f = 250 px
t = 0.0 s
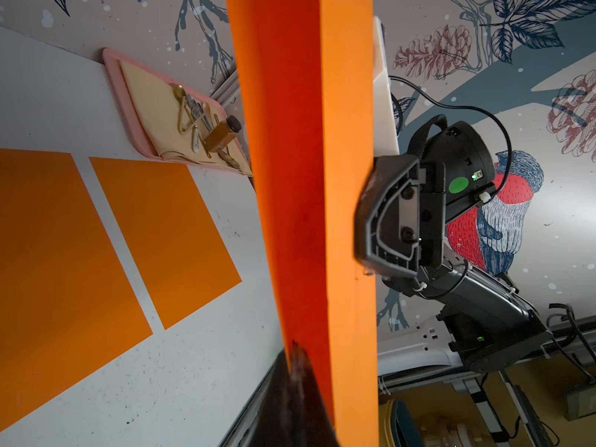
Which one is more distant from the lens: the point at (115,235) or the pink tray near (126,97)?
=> pink tray near (126,97)
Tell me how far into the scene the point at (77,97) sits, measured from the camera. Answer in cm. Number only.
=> 43.6
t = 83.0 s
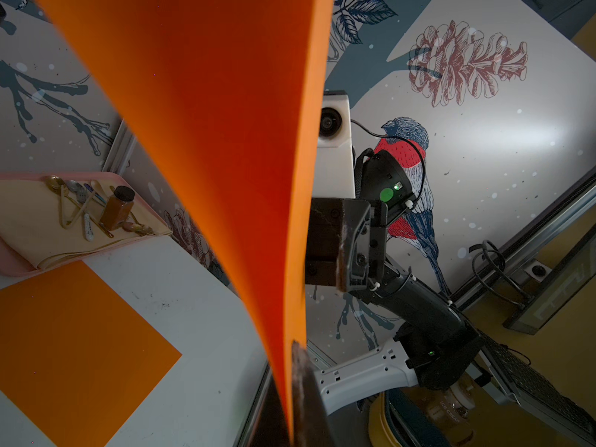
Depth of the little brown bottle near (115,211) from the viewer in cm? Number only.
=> 60.5
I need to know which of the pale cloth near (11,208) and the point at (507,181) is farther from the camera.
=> point at (507,181)
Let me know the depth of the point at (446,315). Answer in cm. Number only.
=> 34.2
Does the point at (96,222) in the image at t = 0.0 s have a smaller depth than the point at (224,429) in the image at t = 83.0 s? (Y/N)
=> Y
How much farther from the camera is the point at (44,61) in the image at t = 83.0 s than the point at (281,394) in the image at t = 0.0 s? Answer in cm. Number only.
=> 43.1
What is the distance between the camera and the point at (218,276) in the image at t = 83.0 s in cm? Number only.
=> 82.2
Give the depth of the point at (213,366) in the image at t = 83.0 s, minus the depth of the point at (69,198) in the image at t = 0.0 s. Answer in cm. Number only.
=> 19.7
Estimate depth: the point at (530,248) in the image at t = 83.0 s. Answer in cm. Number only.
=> 60.2
